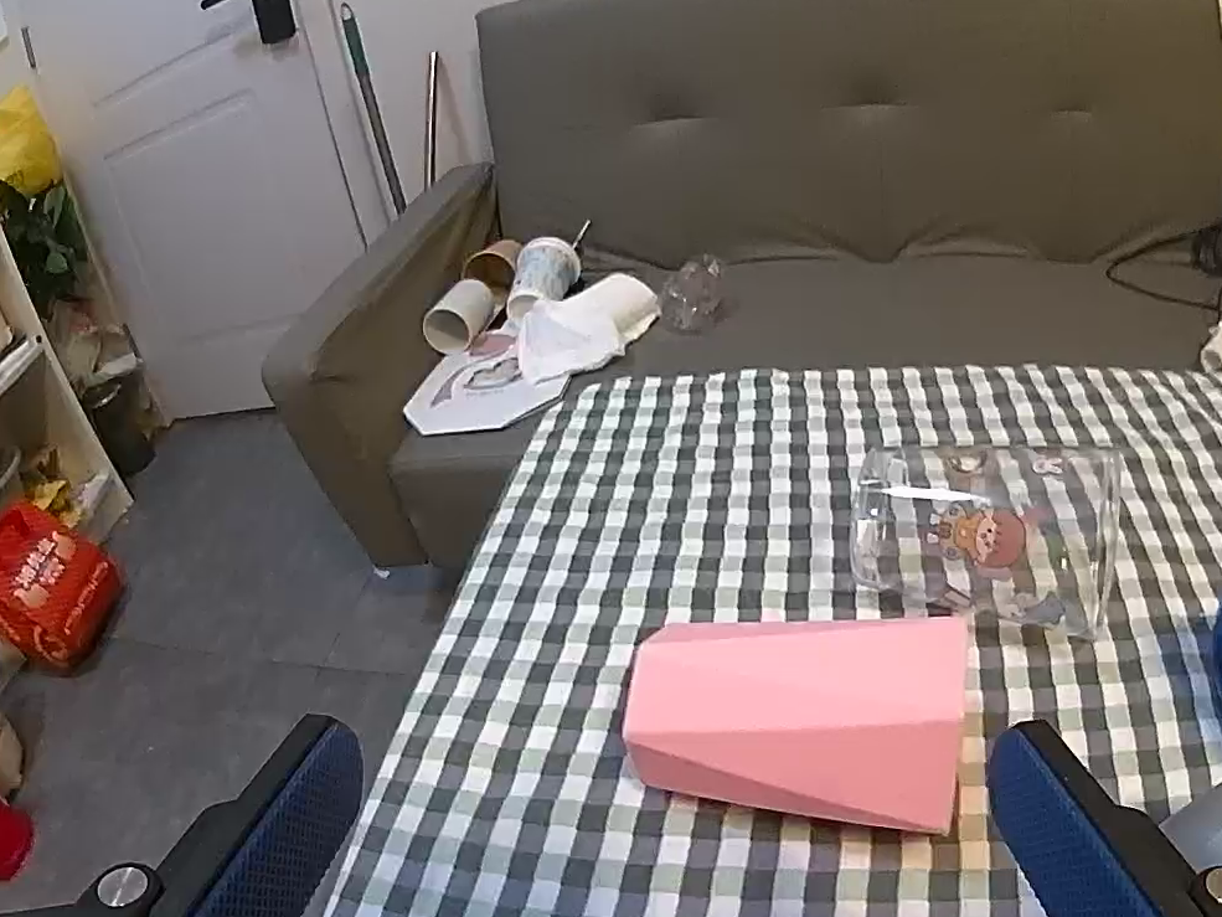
quick one: does the pink box seen at <823, 719> move right or left to get to the white paper cup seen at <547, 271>?
Answer:
Left
Is the white paper cup at a larger or smaller distance from the camera than the pink box seen at <823, 719>? Say farther or closer.
Answer:
Farther
For the pink box seen at <823, 719> to reach the white paper cup, which vertical direction in the image does it need to move?
Answer:
Up
Considering only width, is the pink box seen at <823, 719> too wide to pass between fingers opened to 0.03 m? Return a boolean.
Answer:
True
